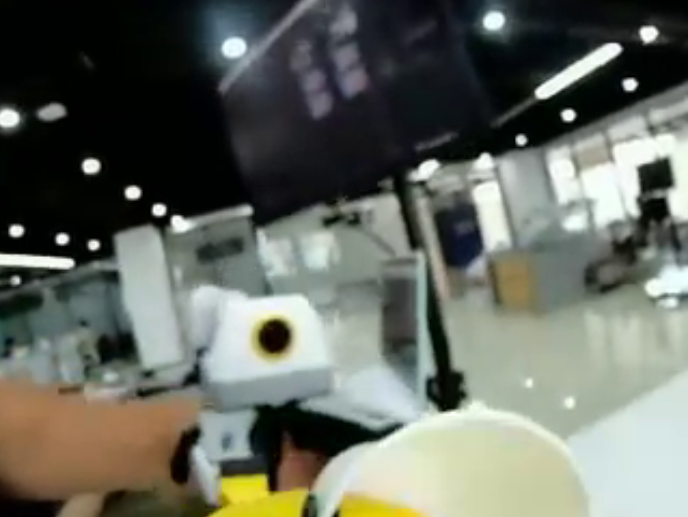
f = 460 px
Looking at this photo, is the point at 507,173 or the point at 272,210 farther from where the picture was taken?
a) the point at 507,173
b) the point at 272,210
-> a) the point at 507,173
State how much farther from the camera the point at 592,238 is than the point at 637,365.
a) 2.3m
b) 1.1m
-> a) 2.3m
Give the depth of the point at 201,11 relative to the camera.
a) 1.5m
b) 2.4m
-> b) 2.4m
